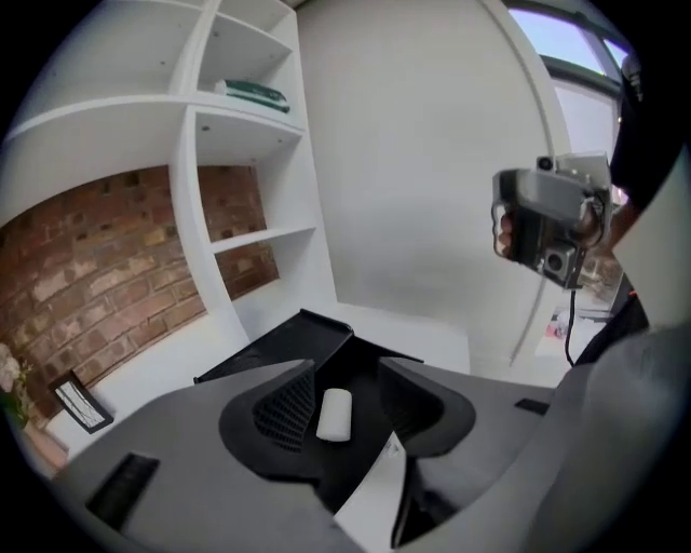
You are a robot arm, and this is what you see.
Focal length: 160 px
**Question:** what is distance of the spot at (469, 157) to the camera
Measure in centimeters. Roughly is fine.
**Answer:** 42 cm

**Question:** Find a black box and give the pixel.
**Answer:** (283, 345)

